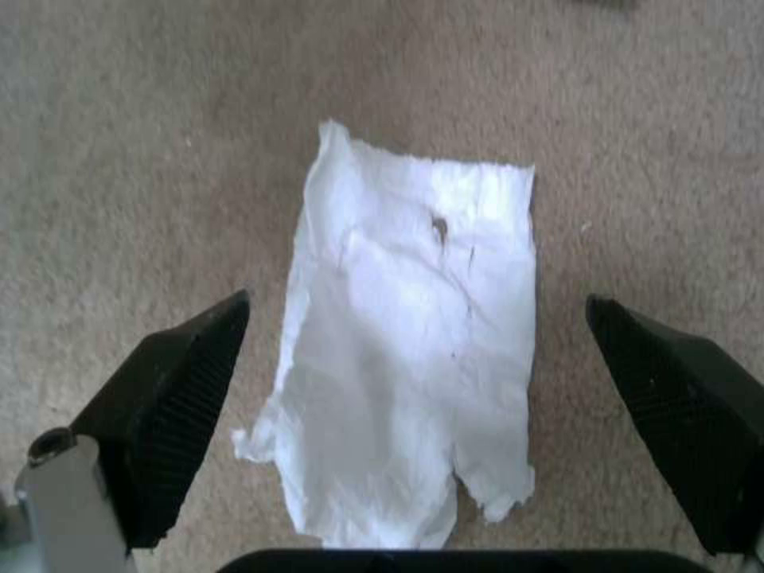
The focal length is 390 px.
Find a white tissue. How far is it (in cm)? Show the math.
Pixel: (399, 395)
Edge pixels: (283, 323), (528, 380)
Span in the image = sqrt((528 - 283)^2 + (380 - 323)^2) = 252 px
Physical span ≈ 9.7 cm
Distance = focal length * physical span / span in the image = 390 * 9.7 / 252 = 15.0 cm
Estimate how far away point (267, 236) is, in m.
0.182
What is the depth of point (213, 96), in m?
0.201
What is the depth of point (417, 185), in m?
0.165
